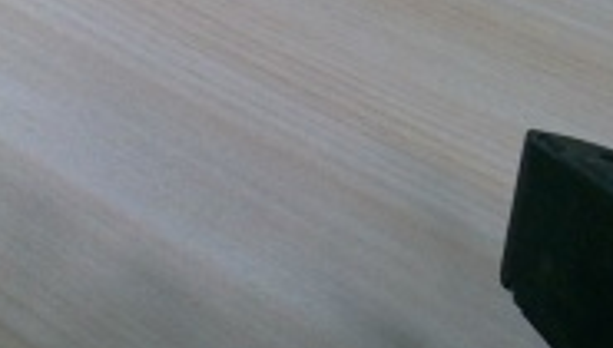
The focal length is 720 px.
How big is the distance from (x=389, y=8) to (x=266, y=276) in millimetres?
68

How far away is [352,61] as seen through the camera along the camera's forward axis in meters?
0.151

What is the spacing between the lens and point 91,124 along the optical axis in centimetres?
13.4

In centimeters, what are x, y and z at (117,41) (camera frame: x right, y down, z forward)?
(-3.9, -2.7, 14.5)

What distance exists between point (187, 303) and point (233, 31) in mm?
59

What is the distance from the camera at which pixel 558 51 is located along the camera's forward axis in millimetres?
161

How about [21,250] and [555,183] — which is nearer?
[555,183]

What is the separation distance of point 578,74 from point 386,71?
39mm

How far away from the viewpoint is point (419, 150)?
0.144 metres

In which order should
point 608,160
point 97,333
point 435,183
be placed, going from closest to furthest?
point 608,160 < point 97,333 < point 435,183

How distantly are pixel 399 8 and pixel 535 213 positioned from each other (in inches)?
3.05

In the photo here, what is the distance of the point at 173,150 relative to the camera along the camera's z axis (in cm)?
13.5

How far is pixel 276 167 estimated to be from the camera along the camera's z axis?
13.7cm

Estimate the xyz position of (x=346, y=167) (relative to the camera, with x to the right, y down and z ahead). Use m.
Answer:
(0.007, -0.001, 0.139)

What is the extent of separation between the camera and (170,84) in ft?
0.465

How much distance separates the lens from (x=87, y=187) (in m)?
0.128

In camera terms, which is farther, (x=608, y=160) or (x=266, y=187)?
(x=266, y=187)

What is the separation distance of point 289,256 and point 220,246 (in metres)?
0.012

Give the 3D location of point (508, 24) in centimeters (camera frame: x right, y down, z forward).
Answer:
(4.2, -3.2, 16.3)

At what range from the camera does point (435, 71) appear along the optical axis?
0.153m

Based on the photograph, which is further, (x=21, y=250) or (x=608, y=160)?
(x=21, y=250)

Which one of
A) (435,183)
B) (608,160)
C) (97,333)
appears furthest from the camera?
(435,183)

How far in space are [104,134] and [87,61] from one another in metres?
0.018
